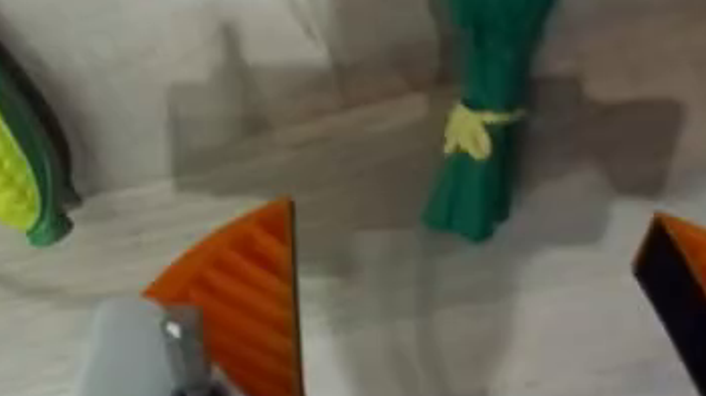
distance camera the surface at (401, 254)
Give it in centimetres. No need to be exact. 27 cm.
How far is the surface at (228, 206) from me, looking through this camera, in centimetres? No need to be exact. 26 cm.
What depth would a depth sensor at the camera report for the surface at (17, 332), in centimetres? No need to be exact. 27 cm.
